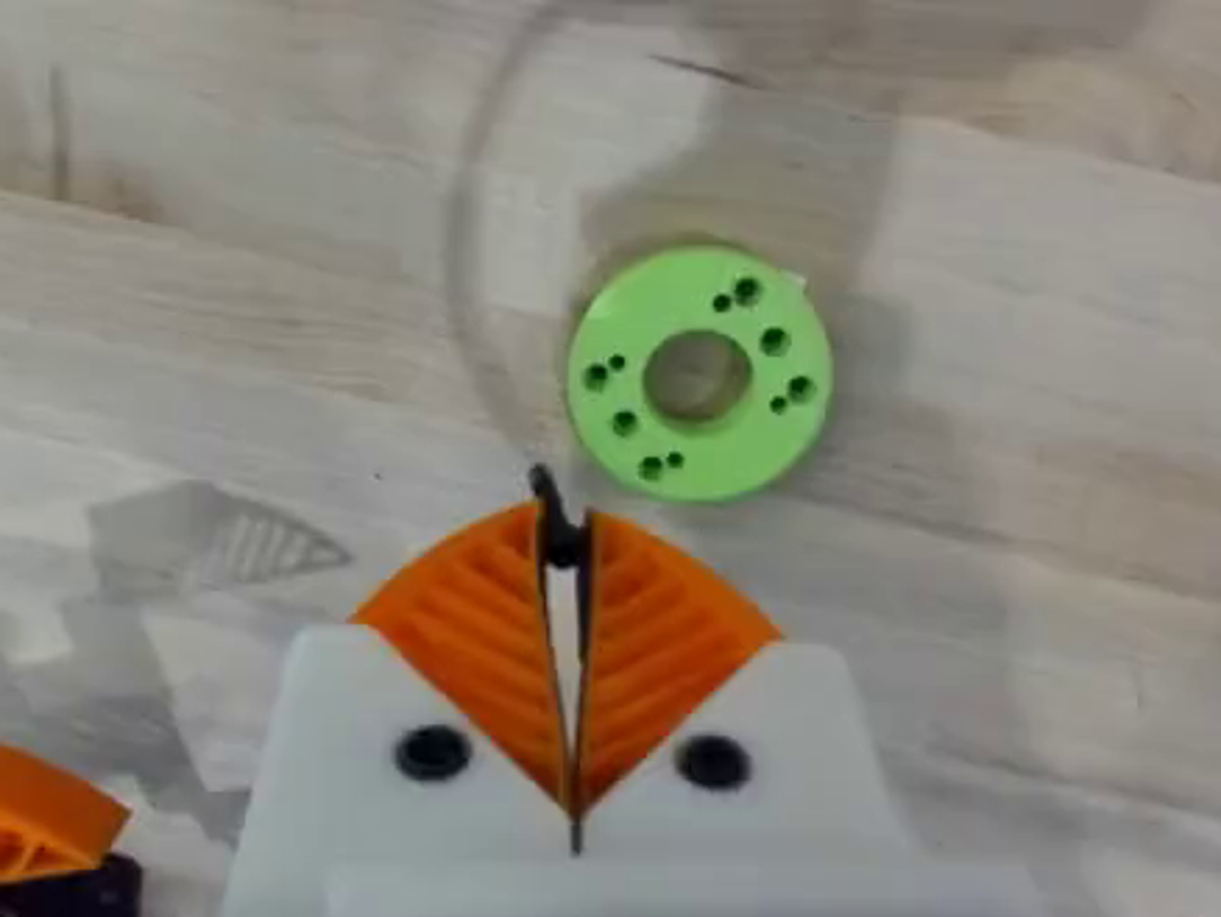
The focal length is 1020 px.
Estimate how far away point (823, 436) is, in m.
0.37
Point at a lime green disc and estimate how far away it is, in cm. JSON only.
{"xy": [698, 374], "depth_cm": 36.2}
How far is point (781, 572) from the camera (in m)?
0.39
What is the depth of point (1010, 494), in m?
0.37
